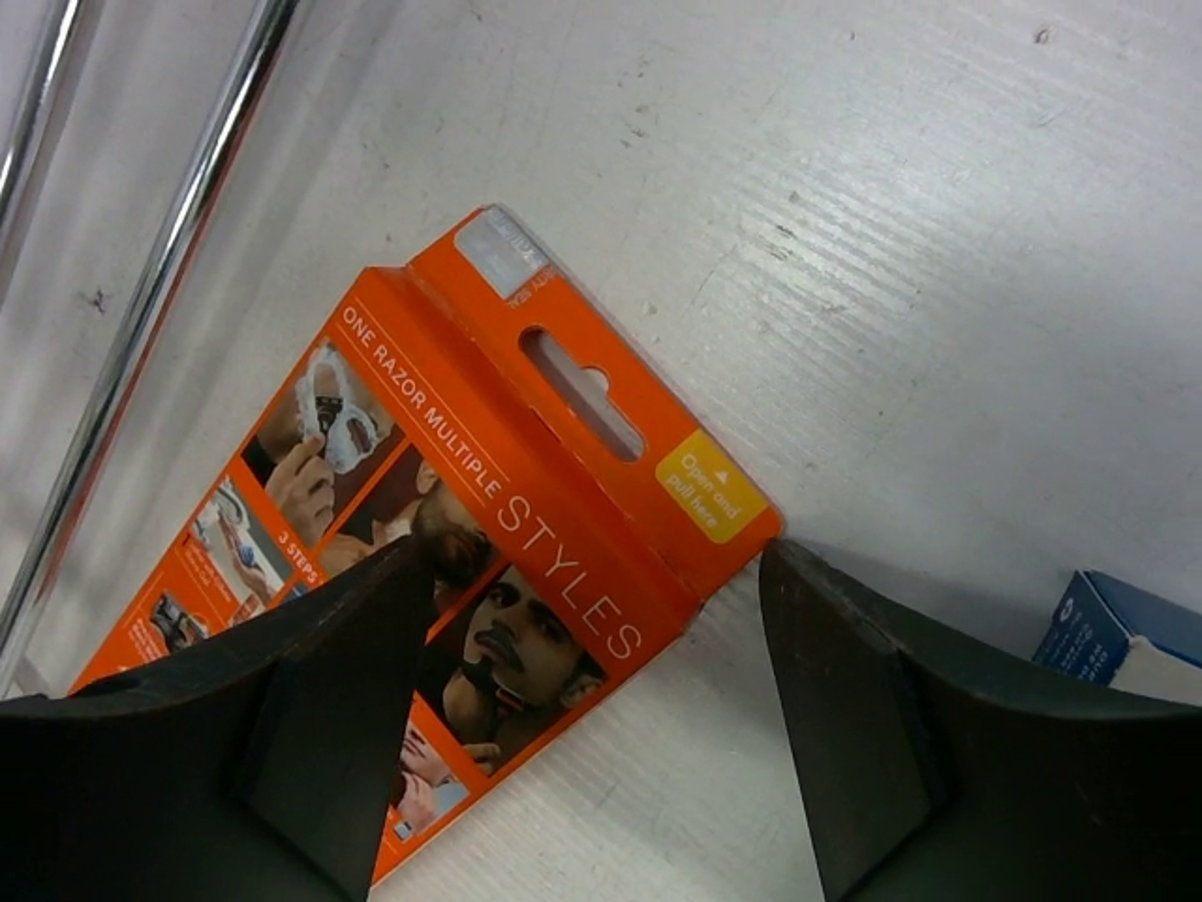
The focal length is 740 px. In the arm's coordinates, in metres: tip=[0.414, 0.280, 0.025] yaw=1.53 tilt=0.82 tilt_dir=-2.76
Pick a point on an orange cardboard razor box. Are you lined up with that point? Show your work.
Orange cardboard razor box: at (464, 412)
Spot straight below the gripper: (583, 541)
Error right in the image ~ -0.026 m
Error up in the image ~ 0.025 m
Image right, in the arm's axes = (cos(yaw), sin(yaw)) = (cos(1.53), sin(1.53)) = (0.041, 0.999)
Image up, in the arm's axes = (-sin(yaw), cos(yaw)) = (-0.999, 0.041)
Move = error right * image right + error up * image up = -0.026 * (0.041, 0.999) + 0.025 * (-0.999, 0.041) = (-0.026, -0.025) m
Target = tip + move = (0.414, 0.280) + (-0.026, -0.025) = (0.388, 0.255) m
Distance to move = sqrt((-0.026)**2 + (-0.025)**2) = 0.036 m
Lined up (within 0.02 m)? 0.036 >= 0.02, so no
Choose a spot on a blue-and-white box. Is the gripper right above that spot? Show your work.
Blue-and-white box: at (1120, 637)
Spot straight below the gripper: (583, 541)
Error right in the image ~ 0.089 m
Error up in the image ~ 0.000 m
Image right, in the arm's axes = (cos(yaw), sin(yaw)) = (cos(1.53), sin(1.53)) = (0.041, 0.999)
Image up, in the arm's axes = (-sin(yaw), cos(yaw)) = (-0.999, 0.041)
Move = error right * image right + error up * image up = 0.089 * (0.041, 0.999) + 0.000 * (-0.999, 0.041) = (0.004, 0.089) m
Target = tip + move = (0.414, 0.280) + (0.004, 0.089) = (0.418, 0.369) m
Distance to move = sqrt(0.004**2 + 0.089**2) = 0.089 m
Lined up (within 0.02 m)? 0.089 >= 0.02, so no
